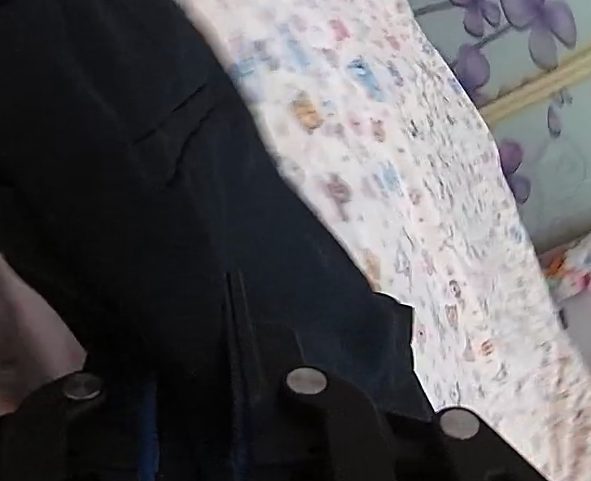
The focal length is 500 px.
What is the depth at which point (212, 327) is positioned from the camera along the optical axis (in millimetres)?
100

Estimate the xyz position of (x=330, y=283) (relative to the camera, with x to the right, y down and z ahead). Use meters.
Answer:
(0.020, 0.024, 0.282)

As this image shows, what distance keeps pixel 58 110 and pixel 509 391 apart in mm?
788

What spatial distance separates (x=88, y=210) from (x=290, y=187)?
0.191 meters

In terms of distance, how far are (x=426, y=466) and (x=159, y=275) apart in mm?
64

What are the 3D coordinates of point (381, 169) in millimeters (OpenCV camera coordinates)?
(85, -68, 485)

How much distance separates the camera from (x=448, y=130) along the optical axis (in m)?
0.964

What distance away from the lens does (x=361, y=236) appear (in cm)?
38.6

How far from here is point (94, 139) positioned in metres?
0.094

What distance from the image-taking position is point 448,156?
88.7cm

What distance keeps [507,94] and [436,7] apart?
1.596ft

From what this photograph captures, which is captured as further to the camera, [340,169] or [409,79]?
[409,79]

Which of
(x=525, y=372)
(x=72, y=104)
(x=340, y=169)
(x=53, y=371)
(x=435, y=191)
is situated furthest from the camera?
(x=525, y=372)

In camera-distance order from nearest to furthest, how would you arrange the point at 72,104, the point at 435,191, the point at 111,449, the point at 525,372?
1. the point at 111,449
2. the point at 72,104
3. the point at 435,191
4. the point at 525,372

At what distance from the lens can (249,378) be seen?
8.5cm

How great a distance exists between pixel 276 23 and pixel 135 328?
350 millimetres

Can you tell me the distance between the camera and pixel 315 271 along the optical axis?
10.66 inches

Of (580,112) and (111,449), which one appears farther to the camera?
(580,112)

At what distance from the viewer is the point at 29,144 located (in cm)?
8.7

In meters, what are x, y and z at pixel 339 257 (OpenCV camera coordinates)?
(0.027, 0.010, 0.305)

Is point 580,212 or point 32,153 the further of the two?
point 580,212

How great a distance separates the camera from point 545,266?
6.946 ft

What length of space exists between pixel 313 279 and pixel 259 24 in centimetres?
21.1
